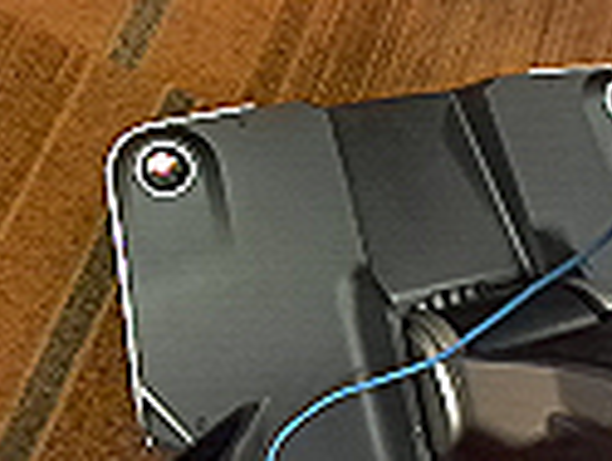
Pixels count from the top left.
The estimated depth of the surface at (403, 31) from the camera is 0.79 meters.
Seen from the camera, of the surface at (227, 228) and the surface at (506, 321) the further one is the surface at (227, 228).
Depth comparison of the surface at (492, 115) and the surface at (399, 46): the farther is the surface at (399, 46).
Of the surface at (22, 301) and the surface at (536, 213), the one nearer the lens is the surface at (536, 213).
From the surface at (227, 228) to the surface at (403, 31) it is 0.56 meters.
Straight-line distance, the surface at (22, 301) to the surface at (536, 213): 0.64 meters.
